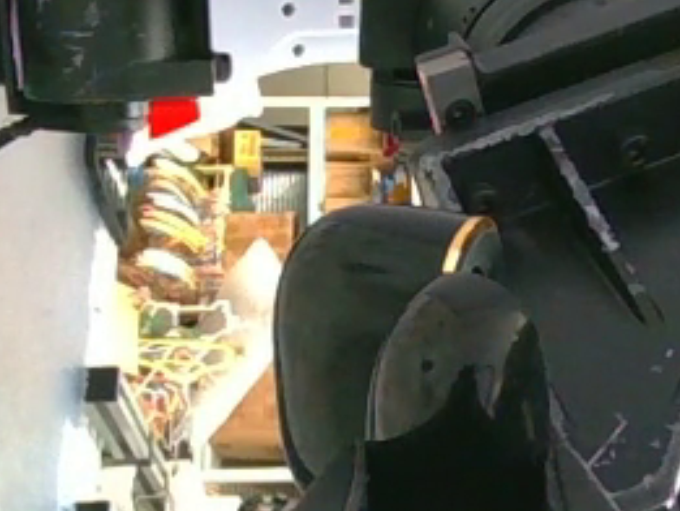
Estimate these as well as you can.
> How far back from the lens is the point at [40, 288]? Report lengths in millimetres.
790 millimetres
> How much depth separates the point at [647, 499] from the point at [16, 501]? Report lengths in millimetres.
569 millimetres
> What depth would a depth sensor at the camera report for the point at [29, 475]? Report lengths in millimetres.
745 millimetres
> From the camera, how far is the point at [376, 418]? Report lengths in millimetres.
133 millimetres
